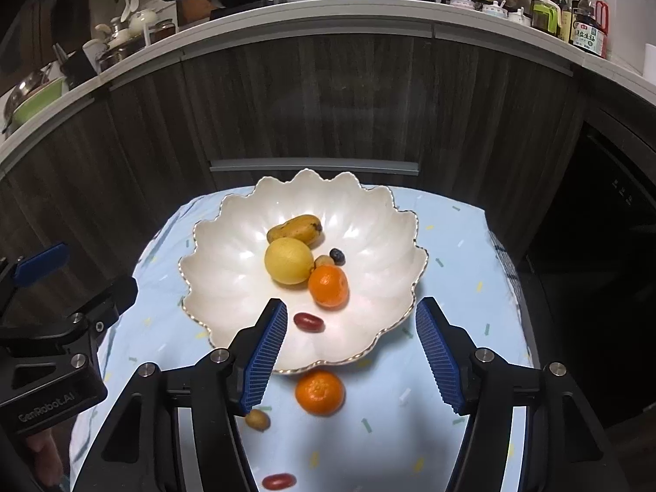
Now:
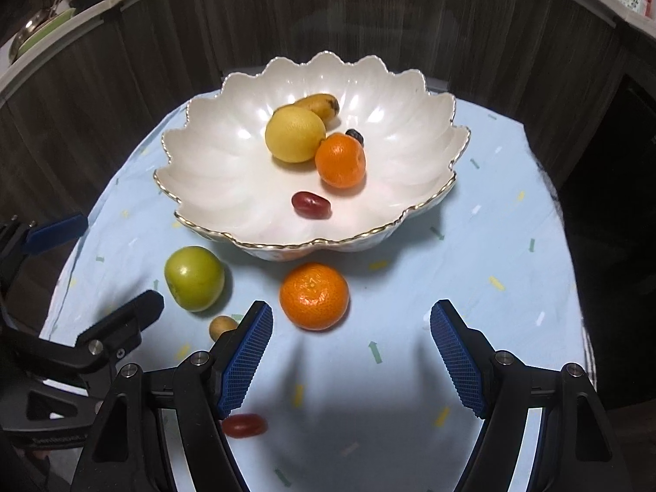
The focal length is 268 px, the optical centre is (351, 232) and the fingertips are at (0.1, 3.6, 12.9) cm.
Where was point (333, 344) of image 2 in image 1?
[336, 421]
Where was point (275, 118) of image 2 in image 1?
[272, 249]
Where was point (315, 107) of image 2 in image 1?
[302, 231]
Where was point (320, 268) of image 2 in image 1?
[322, 375]
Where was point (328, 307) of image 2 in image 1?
[330, 400]
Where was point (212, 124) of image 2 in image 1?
[217, 246]
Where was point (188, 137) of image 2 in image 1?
[199, 262]
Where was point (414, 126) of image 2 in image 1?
[385, 241]
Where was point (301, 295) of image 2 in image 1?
[311, 395]
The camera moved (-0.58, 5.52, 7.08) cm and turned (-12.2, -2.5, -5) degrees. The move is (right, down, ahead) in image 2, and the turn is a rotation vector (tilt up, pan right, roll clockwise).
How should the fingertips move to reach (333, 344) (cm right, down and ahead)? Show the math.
Match in image 1: (336, 421)
Lens distortion: too large to triangulate
Depth by eye ≈ 17.0 cm
Right of the camera ≈ -1.2 cm
Down from the camera ≈ 7.6 cm
From the fingertips = (right, down, depth) - fingertips = (-1.2, 7.6, 17.0) - (0.1, 3.6, 12.9) = (-1.3, 4.0, 4.1) cm
Is that point where the fingertips would close? no
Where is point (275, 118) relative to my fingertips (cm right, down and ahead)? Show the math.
Match in image 1: (272, 249)
Lens distortion: too large to triangulate
Depth by eye ≈ 22.6 cm
Right of the camera ≈ -7.0 cm
Down from the camera ≈ -10.6 cm
From the fingertips = (right, down, depth) - fingertips = (-7.0, -10.6, 22.6) - (0.1, 3.6, 12.9) = (-7.1, -14.2, 9.7) cm
Is that point where the fingertips would close? no
